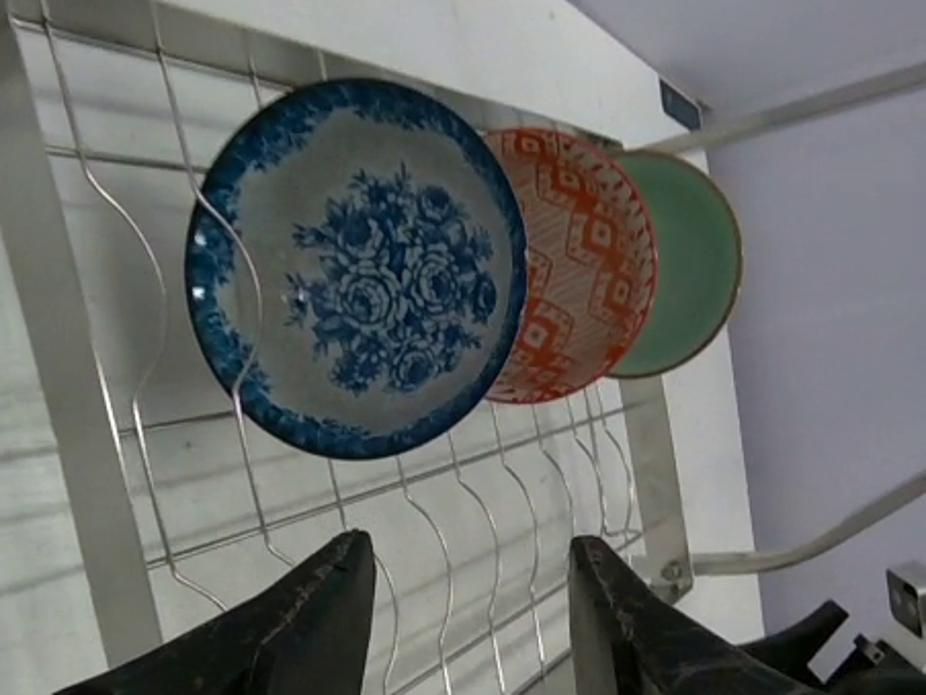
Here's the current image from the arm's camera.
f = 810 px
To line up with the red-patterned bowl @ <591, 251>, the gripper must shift right.
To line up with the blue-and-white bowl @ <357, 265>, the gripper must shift left.
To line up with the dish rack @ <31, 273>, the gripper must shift left.
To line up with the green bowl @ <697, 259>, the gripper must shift right.
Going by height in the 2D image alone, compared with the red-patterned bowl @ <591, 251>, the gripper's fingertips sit lower.
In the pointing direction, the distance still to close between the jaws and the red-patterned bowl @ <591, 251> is 239 millimetres.
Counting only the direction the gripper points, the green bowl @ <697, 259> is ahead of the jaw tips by 269 millimetres.
